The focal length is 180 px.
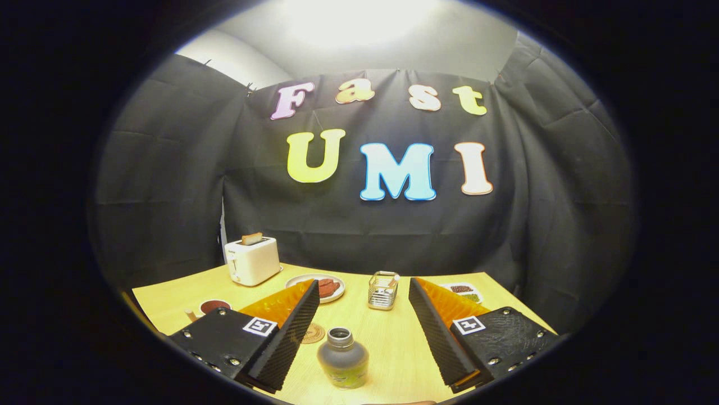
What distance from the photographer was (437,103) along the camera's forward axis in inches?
29.81

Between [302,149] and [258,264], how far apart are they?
652mm

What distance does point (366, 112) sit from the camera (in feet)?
2.672

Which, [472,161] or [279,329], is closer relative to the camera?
[279,329]

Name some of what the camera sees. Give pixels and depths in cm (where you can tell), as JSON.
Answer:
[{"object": "table", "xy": [393, 337], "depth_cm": 30.8}, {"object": "plate", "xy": [338, 293], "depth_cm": 48.2}, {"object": "white toaster", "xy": [252, 260], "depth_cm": 51.5}, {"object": "cup", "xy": [212, 307]}, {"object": "coaster", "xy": [312, 332], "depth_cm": 31.0}, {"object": "small white dish", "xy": [468, 285], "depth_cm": 50.5}]

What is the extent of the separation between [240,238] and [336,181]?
2.338ft

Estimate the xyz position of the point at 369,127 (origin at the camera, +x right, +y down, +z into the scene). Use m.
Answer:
(0.030, -0.455, 0.808)

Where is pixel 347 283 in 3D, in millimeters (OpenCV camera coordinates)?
(-56, 302, 611)

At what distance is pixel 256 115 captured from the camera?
0.936 meters

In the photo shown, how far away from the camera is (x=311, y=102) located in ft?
2.856

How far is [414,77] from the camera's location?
779mm

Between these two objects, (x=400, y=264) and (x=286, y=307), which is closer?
(x=286, y=307)

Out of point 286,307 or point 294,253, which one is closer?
point 286,307

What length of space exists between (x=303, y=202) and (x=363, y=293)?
54.9cm

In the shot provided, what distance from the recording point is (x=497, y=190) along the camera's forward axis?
2.278 ft

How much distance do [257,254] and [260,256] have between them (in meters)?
0.020

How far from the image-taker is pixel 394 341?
29.3cm

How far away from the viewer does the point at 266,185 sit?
0.887 meters
